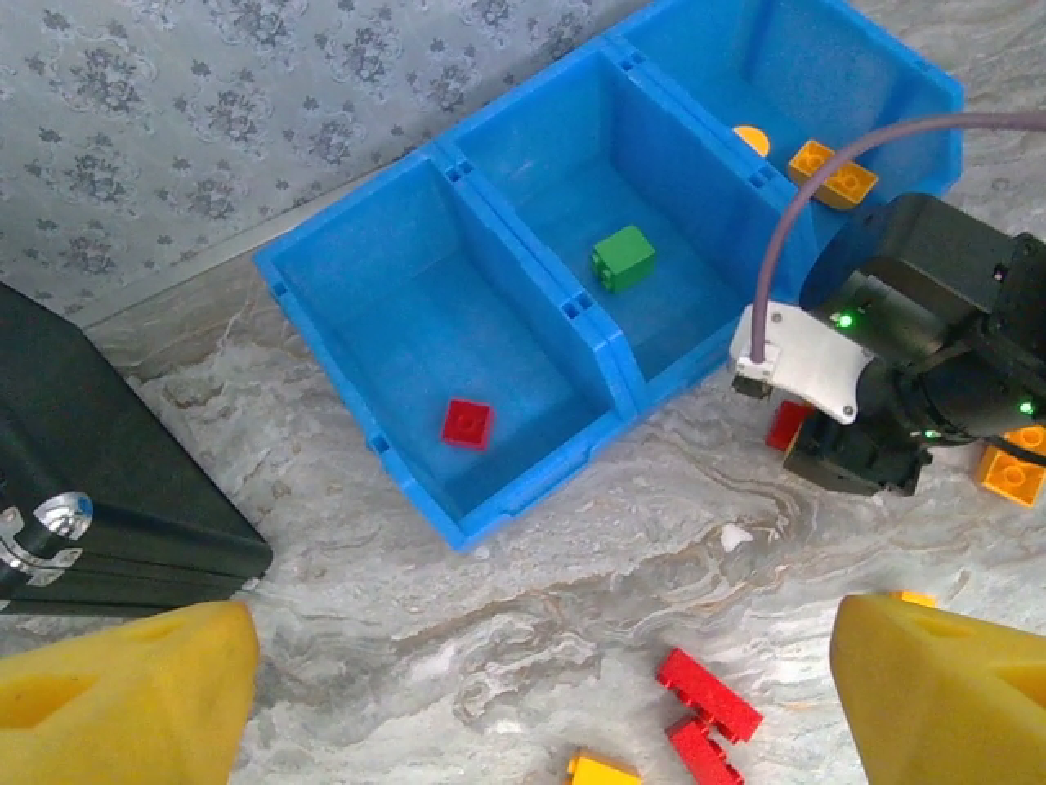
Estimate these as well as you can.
(1) Could a parallel gripper set to 1 in close around the green brick? Return a boolean.
Solution: false
(2) which is nearer, the black case or the blue tray at x=445, y=285
Solution: black case
(3) Could you tell me how far apart the black case at x=118, y=527 and the blue tray at x=445, y=285 really are? Answer in inches. Roughly is fine. Number only.
Solution: 12
(4) Verify: width of the red lego at x=466, y=426 > 0.89 in? Return a boolean.
Solution: true
